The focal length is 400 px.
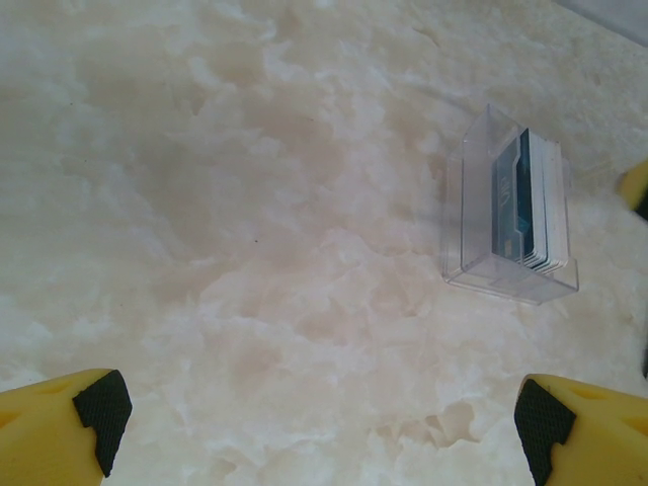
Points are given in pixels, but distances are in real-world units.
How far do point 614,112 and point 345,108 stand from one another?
334 millimetres

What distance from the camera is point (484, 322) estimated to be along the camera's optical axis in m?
0.29

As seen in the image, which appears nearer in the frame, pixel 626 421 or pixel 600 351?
pixel 626 421

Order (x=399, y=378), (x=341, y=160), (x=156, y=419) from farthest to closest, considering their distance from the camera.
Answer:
(x=341, y=160)
(x=399, y=378)
(x=156, y=419)

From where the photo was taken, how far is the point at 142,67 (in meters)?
0.24

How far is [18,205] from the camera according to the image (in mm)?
196

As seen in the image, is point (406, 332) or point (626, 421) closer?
point (626, 421)

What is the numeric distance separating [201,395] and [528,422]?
16.5 cm

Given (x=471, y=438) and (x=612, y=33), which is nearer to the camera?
(x=471, y=438)

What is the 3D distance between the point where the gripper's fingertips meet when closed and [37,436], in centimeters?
5.5

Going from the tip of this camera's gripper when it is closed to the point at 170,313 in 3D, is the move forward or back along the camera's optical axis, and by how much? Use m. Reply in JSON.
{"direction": "forward", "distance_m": 0.117}

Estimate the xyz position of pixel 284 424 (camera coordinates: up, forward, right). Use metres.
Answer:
(-0.099, 0.220, -0.018)

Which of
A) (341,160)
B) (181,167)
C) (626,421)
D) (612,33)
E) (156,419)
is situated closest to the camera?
(626,421)

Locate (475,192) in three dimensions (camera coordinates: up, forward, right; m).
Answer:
(0.039, 0.291, 0.116)

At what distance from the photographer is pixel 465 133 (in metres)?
0.33

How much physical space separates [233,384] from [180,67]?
0.19 meters

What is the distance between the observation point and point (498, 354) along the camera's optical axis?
28.9 cm

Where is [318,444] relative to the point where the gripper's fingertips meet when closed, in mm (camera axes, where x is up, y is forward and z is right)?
(-78, 131, 0)

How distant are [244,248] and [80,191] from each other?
91 millimetres

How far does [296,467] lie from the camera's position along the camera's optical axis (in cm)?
21.7

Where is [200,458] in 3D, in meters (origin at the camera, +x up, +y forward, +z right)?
(-0.108, 0.201, -0.059)

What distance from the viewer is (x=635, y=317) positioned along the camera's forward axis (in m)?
0.36

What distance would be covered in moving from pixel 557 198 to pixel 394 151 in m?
0.11

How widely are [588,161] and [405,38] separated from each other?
221 millimetres

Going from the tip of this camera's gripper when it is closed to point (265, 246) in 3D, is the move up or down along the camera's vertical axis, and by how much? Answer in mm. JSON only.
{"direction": "up", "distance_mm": 34}

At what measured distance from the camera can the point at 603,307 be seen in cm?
34.6

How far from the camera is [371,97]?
0.30 meters
